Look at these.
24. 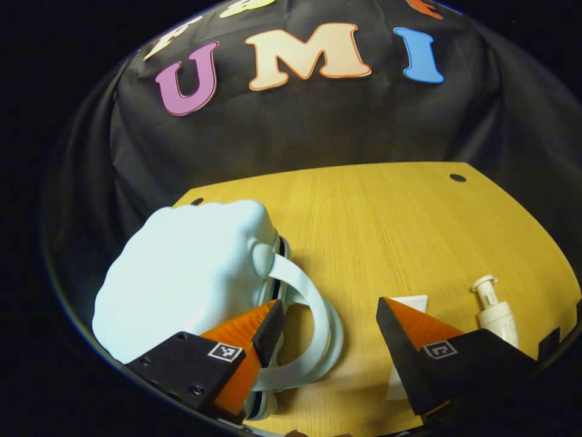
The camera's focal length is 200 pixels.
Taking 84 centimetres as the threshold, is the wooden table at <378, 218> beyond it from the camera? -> No.
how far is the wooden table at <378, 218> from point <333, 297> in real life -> 20.3 centimetres.
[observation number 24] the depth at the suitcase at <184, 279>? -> 14.3 centimetres.
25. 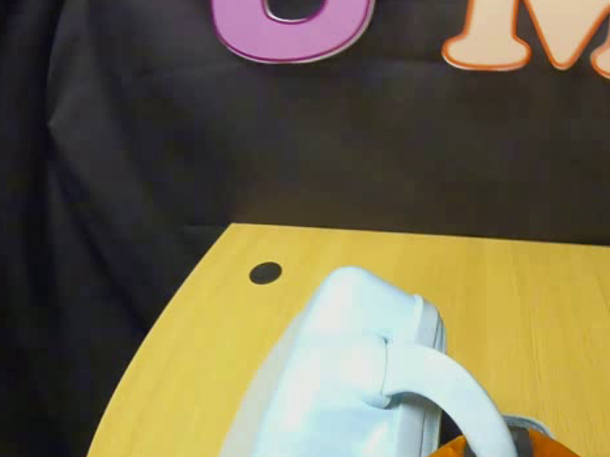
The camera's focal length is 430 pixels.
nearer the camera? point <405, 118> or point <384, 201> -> Point <405, 118>.
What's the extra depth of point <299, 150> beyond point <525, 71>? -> 21.0 centimetres.
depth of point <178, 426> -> 45.7 centimetres.
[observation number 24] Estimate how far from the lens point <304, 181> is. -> 56.0 centimetres.
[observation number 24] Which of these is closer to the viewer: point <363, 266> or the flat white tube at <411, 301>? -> The flat white tube at <411, 301>.
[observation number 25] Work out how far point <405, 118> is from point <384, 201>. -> 17.3 centimetres.
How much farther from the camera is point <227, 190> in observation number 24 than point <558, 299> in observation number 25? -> 13.7 centimetres.
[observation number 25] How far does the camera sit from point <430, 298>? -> 56.5 centimetres.
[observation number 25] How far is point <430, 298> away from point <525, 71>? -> 39.2 centimetres.
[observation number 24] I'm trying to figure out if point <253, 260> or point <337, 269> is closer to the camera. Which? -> Point <253, 260>.
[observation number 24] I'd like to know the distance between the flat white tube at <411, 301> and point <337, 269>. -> 12.6 centimetres.
